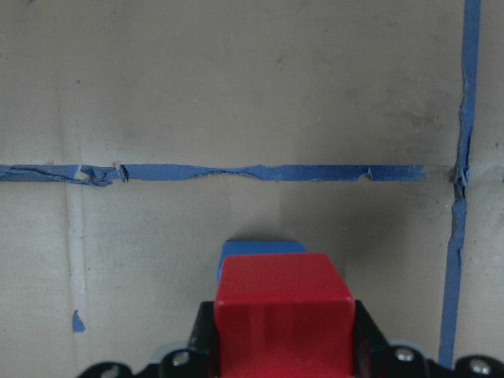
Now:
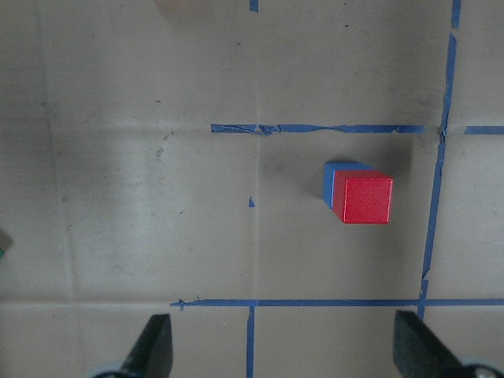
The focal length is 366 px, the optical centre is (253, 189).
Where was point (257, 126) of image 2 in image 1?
[80, 168]
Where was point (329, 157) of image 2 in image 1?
[233, 231]
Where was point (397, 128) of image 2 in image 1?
[367, 172]
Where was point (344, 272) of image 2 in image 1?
out of view
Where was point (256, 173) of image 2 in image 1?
[83, 264]
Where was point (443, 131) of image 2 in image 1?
[462, 176]
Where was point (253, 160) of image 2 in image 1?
[75, 237]
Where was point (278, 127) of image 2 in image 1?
[122, 170]
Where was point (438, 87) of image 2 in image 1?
[447, 88]
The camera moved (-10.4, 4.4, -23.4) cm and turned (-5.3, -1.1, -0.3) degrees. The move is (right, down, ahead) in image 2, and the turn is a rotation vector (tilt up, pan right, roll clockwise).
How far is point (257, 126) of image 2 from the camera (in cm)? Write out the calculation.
Same point in image 1: (80, 168)
Lens distortion: small
With the camera's turn undone = (80, 168) rotated by (5.3, 1.1, 0.3) degrees = (87, 133)
Shift in x = 87 - 257 = -170 px
Pixels from centre = 87 - 253 = -166 px
Depth = (focal length × move right - pixels from centre × move ahead) / shift = (366 × (-10.4) - (-166) × (-23.4)) / (-170) = (-3806.4 - 3884.4) / (-170) = -7690.8 / (-170) = 45.2 cm
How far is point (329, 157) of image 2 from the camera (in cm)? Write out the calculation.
Same point in image 1: (233, 231)
Lens distortion: small
With the camera's turn undone = (233, 231) rotated by (5.3, 1.1, 0.3) degrees = (240, 197)
Shift in x = 240 - 329 = -89 px
Pixels from centre = 240 - 253 = -13 px
Depth = (focal length × move right - pixels from centre × move ahead) / shift = (366 × (-10.4) - (-13) × (-23.4)) / (-89) = (-3806.4 - 304.2) / (-89) = -4110.6 / (-89) = 46.2 cm
